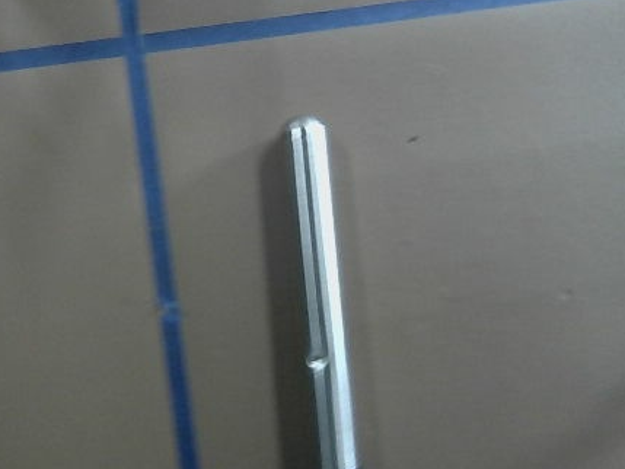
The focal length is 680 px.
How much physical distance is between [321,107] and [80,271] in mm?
147

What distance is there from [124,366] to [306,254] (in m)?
0.11

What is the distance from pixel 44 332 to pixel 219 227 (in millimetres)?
101

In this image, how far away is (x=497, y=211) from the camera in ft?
1.18

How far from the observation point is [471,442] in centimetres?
35.4

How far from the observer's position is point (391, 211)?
352 mm

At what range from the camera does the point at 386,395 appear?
1.147 feet

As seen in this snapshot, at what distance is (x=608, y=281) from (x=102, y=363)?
26.5cm

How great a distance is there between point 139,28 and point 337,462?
0.771 ft

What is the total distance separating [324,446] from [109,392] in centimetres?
10.9

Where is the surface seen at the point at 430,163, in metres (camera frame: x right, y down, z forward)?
(0.061, -0.037, 0.354)

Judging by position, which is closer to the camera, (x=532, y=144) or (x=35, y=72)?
(x=35, y=72)

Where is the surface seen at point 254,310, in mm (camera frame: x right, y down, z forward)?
(-30, 39, 343)

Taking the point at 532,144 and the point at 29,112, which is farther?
the point at 532,144

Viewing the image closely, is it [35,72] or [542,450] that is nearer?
[35,72]

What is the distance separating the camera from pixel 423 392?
352mm

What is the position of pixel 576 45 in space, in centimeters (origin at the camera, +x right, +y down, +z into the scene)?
(14.0, -10.0, 36.4)

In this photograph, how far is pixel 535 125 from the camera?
36.1 cm

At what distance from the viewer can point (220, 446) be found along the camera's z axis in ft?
1.11

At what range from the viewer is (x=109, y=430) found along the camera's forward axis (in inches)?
13.13

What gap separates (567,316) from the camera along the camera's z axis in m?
0.36
